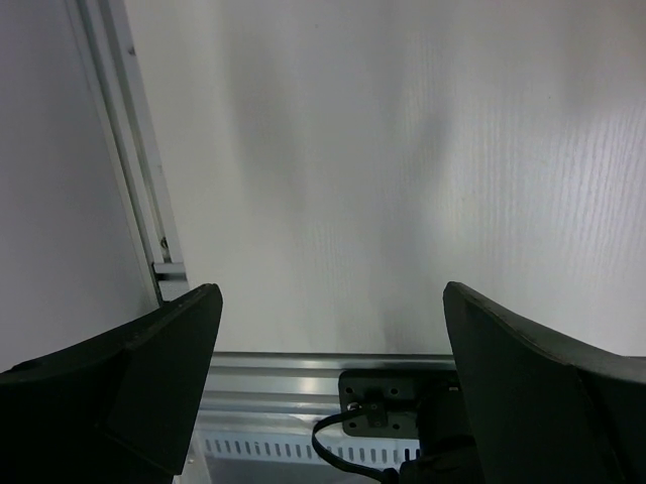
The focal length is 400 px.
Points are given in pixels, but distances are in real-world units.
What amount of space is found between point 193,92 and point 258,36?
2.53 inches

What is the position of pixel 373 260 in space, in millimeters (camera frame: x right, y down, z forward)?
(37, 14, 316)

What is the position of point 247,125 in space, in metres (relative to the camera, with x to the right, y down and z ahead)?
(-0.060, -0.088, 0.294)

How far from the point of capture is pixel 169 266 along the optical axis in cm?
36.5

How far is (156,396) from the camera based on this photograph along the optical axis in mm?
97

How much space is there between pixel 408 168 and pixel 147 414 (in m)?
0.24

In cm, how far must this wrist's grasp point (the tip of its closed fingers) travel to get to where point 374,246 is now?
16.7

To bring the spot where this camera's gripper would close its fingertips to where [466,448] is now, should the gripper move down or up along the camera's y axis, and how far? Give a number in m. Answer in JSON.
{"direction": "down", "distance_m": 0.118}

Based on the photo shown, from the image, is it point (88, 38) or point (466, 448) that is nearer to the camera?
point (466, 448)

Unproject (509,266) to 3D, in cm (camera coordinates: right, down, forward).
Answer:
(13.8, 1.8, 30.0)

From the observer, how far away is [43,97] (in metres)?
0.30

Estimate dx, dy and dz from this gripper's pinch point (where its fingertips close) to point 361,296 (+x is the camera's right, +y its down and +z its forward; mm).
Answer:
(27, 26, 180)

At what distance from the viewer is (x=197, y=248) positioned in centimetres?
33.7

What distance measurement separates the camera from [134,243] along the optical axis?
1.225ft

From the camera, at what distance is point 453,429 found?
0.29 meters

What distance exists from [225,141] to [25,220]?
158 mm

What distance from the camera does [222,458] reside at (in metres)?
0.42

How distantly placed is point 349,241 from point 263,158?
92 millimetres

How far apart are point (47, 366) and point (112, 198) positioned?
0.33 metres

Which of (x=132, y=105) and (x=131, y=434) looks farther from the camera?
(x=132, y=105)

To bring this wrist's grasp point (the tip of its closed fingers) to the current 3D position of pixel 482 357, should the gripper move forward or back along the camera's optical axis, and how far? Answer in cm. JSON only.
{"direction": "back", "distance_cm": 4.0}

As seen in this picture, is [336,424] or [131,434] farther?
[336,424]

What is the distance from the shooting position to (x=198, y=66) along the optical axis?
28.5 centimetres

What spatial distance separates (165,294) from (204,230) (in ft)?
0.31

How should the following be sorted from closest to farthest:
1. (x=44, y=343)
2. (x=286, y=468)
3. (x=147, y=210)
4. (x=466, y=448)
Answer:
(x=466, y=448), (x=44, y=343), (x=147, y=210), (x=286, y=468)

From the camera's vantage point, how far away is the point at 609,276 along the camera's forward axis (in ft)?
0.95

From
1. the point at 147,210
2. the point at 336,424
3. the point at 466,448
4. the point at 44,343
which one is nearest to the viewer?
the point at 466,448
